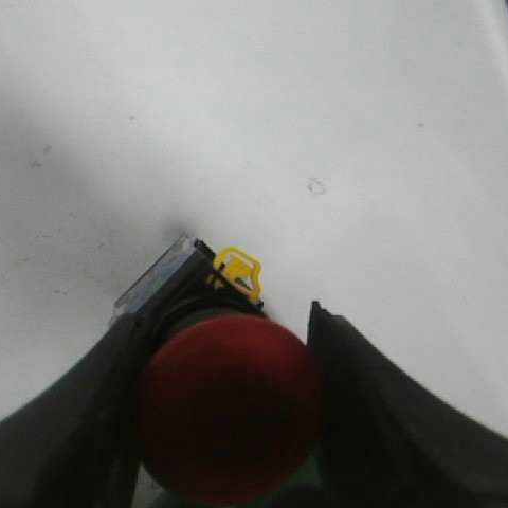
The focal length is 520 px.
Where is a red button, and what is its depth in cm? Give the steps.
Pixel: (231, 391)
Opposite edges: (139, 410), (320, 410)
Size in pixels = 320 - 139 = 181 px
True size ≈ 3.6 cm
Distance from the camera = focal length * true size / size in pixels = 520 * 3.6 / 181 = 10.3 cm
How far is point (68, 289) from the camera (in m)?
0.18
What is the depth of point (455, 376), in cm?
27.0
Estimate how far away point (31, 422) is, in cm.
7.5
